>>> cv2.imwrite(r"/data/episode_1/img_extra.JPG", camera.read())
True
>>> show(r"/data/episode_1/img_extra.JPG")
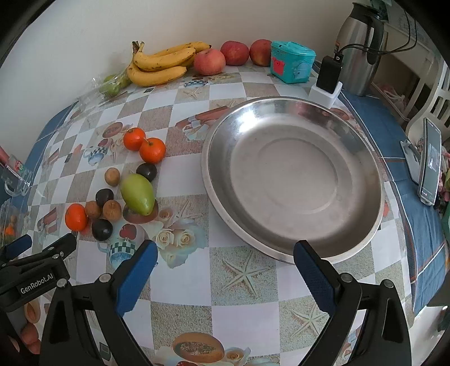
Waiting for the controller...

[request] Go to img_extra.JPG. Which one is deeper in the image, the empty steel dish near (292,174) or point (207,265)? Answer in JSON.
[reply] {"answer": "empty steel dish near (292,174)"}
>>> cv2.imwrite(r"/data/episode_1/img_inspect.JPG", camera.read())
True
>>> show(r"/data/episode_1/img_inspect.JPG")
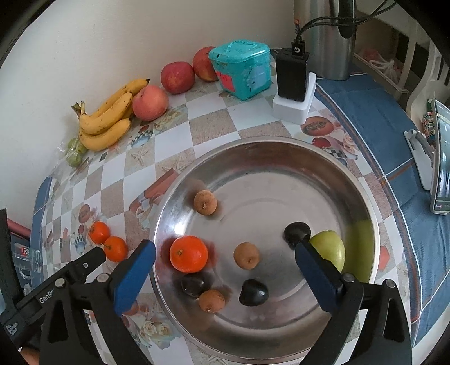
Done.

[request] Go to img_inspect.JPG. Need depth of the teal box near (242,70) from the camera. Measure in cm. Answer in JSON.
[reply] {"answer_cm": 20.1}
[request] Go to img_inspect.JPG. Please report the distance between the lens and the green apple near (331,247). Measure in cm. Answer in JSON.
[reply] {"answer_cm": 11.9}
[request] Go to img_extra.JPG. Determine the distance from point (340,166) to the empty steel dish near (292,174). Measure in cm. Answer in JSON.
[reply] {"answer_cm": 7.9}
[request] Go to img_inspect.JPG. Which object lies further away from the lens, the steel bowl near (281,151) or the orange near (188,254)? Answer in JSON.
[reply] {"answer": "steel bowl"}
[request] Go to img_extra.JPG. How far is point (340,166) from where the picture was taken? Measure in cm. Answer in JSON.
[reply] {"answer_cm": 20.0}
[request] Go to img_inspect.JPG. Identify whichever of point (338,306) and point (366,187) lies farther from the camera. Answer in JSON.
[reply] {"answer": "point (366,187)"}
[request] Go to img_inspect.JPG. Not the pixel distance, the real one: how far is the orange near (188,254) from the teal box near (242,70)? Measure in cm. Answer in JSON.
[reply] {"answer_cm": 24.6}
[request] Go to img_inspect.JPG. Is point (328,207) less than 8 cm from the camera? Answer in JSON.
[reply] {"answer": false}
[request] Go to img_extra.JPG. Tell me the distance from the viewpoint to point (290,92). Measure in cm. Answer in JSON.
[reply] {"answer_cm": 28.2}
